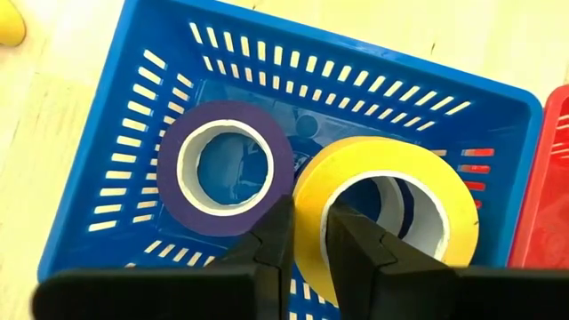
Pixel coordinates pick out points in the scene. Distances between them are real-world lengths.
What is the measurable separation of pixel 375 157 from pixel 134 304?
0.254 ft

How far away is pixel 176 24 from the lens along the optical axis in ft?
0.368

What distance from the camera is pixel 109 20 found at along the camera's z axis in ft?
0.517

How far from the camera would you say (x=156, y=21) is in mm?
107

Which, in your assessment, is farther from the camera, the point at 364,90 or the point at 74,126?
the point at 74,126

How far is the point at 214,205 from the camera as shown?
13.6 centimetres

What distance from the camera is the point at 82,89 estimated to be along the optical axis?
156 mm

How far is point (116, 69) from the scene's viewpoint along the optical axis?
98 mm

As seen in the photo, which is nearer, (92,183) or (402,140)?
(92,183)

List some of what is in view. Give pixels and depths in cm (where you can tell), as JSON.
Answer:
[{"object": "yellow tape roll", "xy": [382, 209]}, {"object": "purple tape roll", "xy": [222, 169], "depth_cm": 15.3}]

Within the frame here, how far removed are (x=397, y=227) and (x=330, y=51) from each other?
76mm

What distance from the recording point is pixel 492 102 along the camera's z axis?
10.6 centimetres

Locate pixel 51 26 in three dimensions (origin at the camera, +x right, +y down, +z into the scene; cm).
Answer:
(-12.7, -7.4, 15.7)

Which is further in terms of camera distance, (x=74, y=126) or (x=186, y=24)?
(x=74, y=126)

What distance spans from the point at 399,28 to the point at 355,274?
0.142m

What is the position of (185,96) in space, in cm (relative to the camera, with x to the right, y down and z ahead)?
(-4.9, -3.2, 14.5)

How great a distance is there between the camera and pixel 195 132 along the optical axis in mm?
128

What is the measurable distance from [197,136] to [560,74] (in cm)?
19.9
